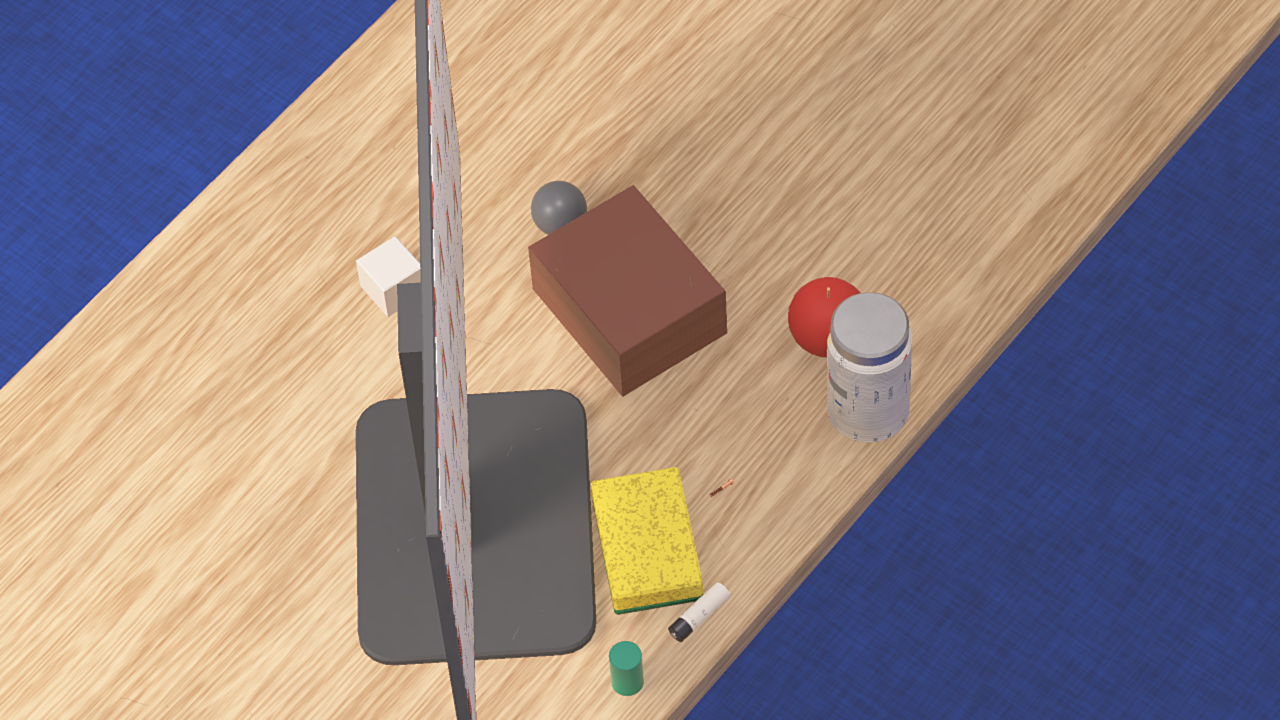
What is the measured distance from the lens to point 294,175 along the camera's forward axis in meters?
3.00

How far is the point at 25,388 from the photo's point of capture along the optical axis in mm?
2899

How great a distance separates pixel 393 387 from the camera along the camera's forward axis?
2.89 metres

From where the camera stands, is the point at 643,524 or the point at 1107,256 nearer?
the point at 643,524

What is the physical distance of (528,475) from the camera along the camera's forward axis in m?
2.83

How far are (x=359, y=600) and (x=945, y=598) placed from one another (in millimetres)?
929

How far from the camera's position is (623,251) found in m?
2.87

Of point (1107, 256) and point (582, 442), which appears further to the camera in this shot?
point (1107, 256)

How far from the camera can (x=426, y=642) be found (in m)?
2.76

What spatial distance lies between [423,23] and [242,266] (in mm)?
473

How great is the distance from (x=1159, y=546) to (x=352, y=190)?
0.98 meters

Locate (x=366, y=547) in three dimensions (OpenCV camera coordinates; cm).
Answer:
(-19.7, 13.5, 280.2)

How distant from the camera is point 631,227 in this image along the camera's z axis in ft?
9.47

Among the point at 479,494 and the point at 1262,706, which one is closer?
the point at 479,494

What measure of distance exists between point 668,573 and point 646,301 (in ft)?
0.70

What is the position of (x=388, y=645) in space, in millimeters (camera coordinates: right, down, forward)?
(-178, 202, 2758)

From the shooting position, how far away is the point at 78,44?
395.9 centimetres
